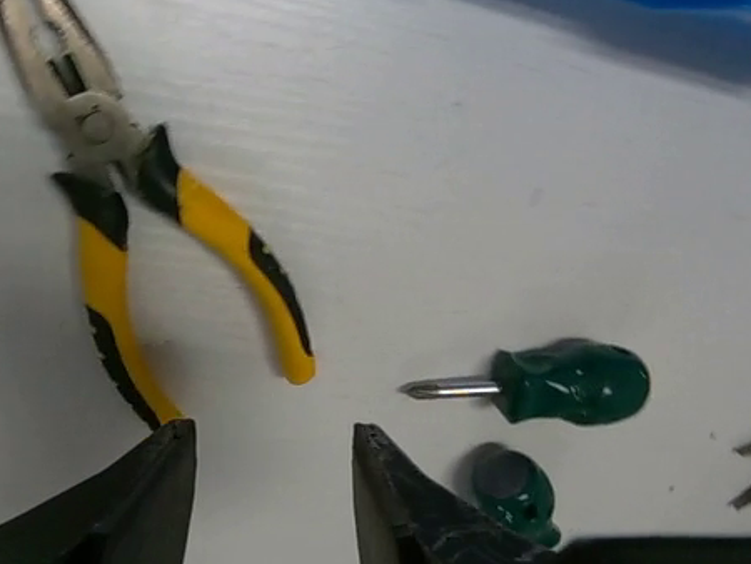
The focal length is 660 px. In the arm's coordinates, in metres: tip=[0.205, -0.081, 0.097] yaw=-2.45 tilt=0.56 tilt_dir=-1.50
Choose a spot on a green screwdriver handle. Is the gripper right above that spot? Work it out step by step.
Green screwdriver handle: at (588, 382)
Spot straight below the gripper: (196, 313)
Offset right in the picture ≈ 0.144 m
Offset up in the picture ≈ -0.036 m
Picture right, in the arm's axes = (cos(yaw), sin(yaw)) = (cos(-2.45), sin(-2.45)) = (-0.770, -0.638)
Picture up, in the arm's axes = (-sin(yaw), cos(yaw)) = (0.638, -0.770)
Move = offset right × picture right + offset up × picture up = 0.144 × (-0.770, -0.638) + (-0.036) × (0.638, -0.770) = (-0.134, -0.064) m
Goal = tip + move = (0.205, -0.081) + (-0.134, -0.064) = (0.071, -0.145) m
Distance to move = √((-0.134)² + (-0.064)²) = 0.148 m
Lined up (within 0.02 m)? 0.148 ≥ 0.02, so no
